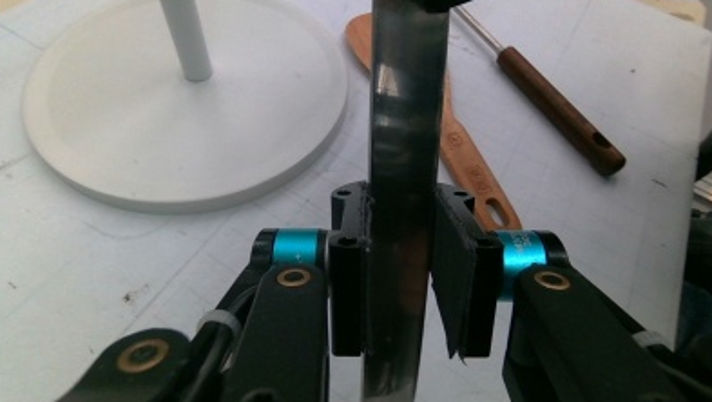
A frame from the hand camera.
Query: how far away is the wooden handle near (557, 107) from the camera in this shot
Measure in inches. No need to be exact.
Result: 11 in
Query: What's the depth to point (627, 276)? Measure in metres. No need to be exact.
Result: 0.23 m
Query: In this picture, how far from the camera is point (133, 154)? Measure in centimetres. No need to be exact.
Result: 23 cm
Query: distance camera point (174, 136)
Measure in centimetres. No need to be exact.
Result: 24 cm
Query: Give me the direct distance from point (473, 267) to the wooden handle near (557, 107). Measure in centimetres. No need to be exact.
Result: 26 cm
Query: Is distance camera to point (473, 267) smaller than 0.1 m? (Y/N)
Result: Y
